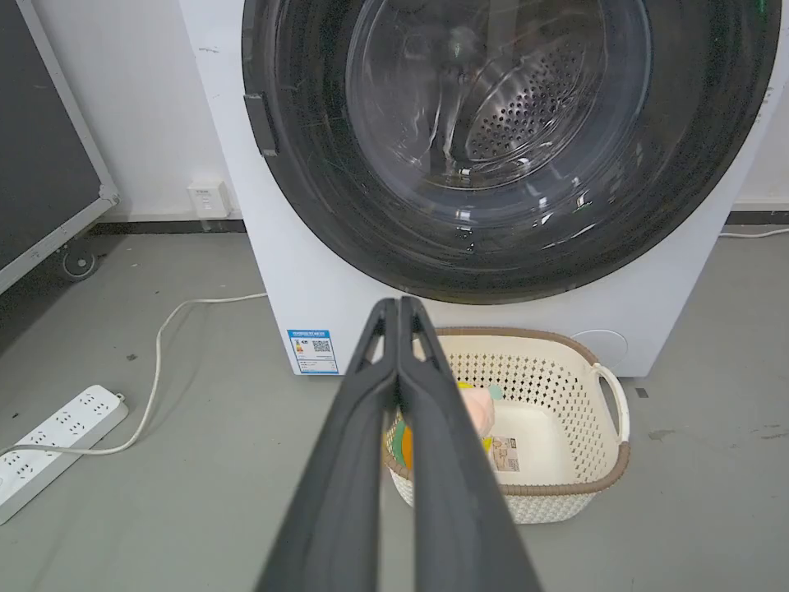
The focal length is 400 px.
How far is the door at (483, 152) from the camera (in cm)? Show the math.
Physical size: about 48.2 cm
Endpoints: (261, 152), (738, 152)
Size in the image = 738 - 261 = 477 px
Distance from the camera = focal length * physical size / size in the image = 400 * 48.2 / 477 = 40.4 cm
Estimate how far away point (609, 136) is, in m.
0.444
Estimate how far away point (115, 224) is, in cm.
121.8
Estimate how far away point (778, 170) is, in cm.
97.0
